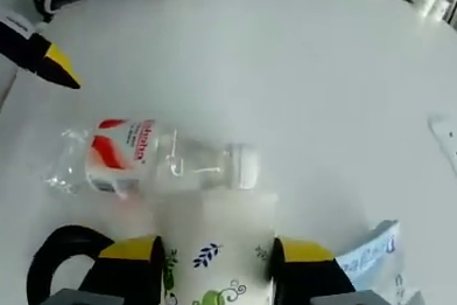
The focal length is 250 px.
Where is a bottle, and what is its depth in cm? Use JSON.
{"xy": [126, 158], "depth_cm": 14.5}
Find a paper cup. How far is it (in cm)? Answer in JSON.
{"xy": [217, 231], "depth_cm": 8.9}
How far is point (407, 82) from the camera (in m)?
0.281
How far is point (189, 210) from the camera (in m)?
0.092
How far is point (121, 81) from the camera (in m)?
0.267
